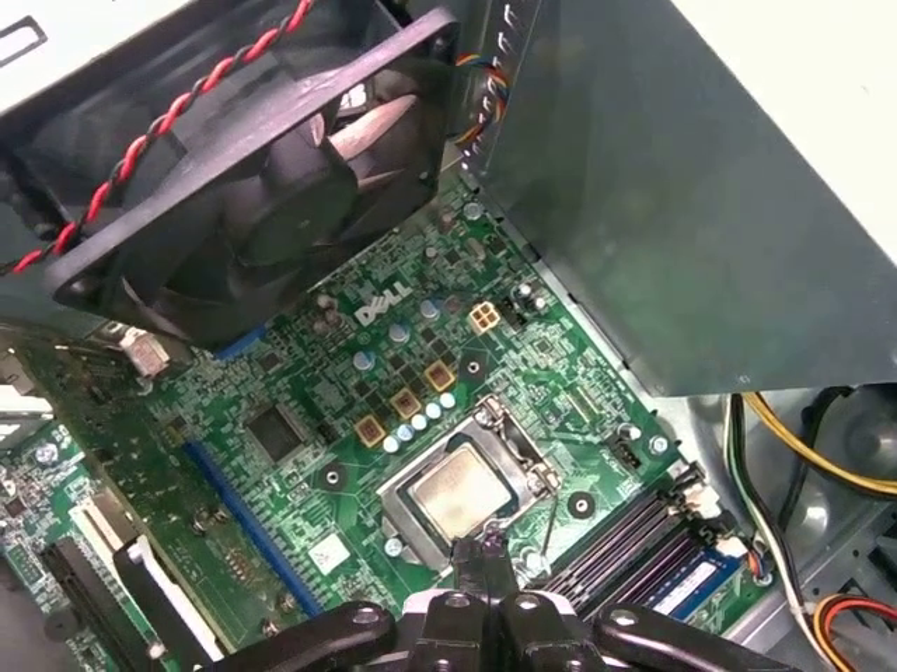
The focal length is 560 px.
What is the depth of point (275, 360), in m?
0.235
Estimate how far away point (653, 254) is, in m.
0.179
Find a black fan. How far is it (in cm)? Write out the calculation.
Position in the image: (303, 181)
Edge pixels: (118, 320), (450, 67)
Size in pixels = √((450 − 118)² + (320 − 67)²) = 417 px
Real size ≈ 9.3 cm
Distance from the camera = focal length × real size / size in pixels = 560 × 9.3 / 417 = 12.5 cm
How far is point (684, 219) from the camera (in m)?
0.154
